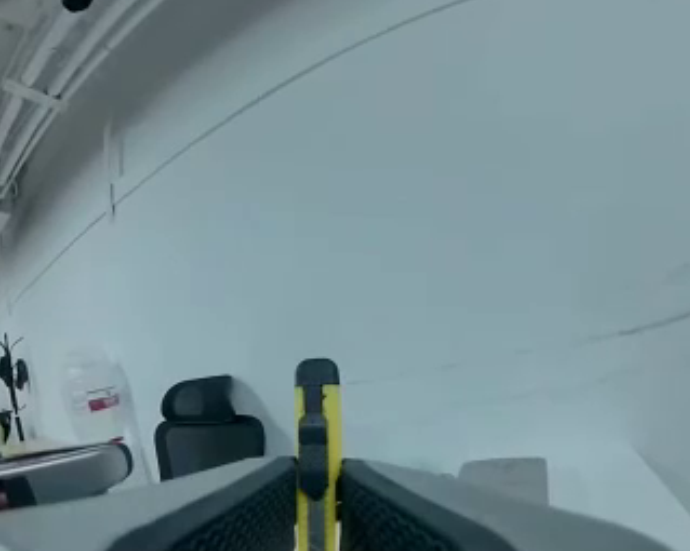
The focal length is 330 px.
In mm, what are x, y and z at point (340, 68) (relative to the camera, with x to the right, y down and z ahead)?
(-8, -722, 1043)

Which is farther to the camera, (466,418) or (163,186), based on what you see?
(163,186)

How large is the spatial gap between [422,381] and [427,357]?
0.067 m

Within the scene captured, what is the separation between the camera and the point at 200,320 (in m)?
1.212

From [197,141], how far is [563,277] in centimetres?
142.9

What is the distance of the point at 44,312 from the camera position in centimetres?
197.1

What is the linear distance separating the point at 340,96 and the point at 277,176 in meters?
0.345

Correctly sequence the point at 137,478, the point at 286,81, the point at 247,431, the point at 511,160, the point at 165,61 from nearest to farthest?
the point at 511,160, the point at 247,431, the point at 286,81, the point at 137,478, the point at 165,61

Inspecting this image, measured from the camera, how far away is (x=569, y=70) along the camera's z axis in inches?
29.76

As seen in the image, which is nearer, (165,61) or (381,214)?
(381,214)

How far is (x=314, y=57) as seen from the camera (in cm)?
109.1

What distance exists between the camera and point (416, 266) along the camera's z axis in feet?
2.931

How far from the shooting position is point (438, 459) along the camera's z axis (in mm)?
805

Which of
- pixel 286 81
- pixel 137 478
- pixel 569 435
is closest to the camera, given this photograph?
pixel 569 435

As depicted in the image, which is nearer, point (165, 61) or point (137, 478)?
point (137, 478)

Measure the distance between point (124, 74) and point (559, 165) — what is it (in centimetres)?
233.3

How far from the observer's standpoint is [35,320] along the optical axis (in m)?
2.072

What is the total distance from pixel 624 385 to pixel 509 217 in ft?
1.691

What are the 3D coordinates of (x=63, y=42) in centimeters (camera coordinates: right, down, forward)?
(-132.4, -116.8, 107.8)

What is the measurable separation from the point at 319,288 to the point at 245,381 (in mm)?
445

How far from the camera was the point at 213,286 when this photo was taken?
3.912 ft

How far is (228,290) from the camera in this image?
116.1 centimetres

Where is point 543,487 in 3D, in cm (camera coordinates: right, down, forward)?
(39.1, 39.9, 50.5)
